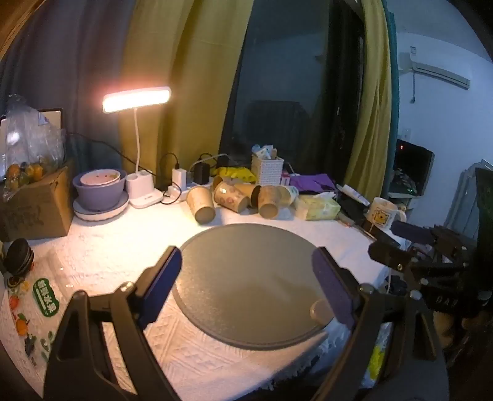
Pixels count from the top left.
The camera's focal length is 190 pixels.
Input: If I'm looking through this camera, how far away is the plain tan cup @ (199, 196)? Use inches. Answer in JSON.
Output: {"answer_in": 18.1}
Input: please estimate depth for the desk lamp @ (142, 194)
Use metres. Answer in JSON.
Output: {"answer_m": 0.503}
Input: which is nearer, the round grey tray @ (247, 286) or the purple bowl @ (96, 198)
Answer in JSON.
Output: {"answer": "round grey tray"}
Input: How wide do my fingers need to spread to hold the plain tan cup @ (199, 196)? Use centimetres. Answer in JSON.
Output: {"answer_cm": 6.0}
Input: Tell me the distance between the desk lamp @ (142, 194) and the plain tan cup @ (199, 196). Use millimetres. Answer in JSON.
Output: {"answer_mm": 197}
